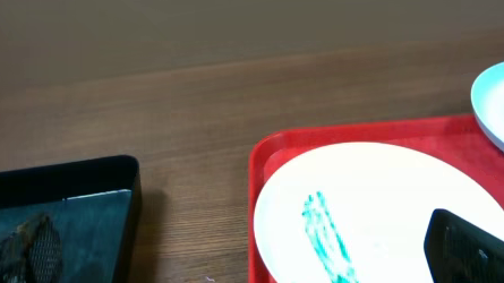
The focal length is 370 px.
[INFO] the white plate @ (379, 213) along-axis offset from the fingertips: 6.3 in
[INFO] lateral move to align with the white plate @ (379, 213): 4.4 in to the right
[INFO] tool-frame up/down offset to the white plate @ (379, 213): 5.7 in down
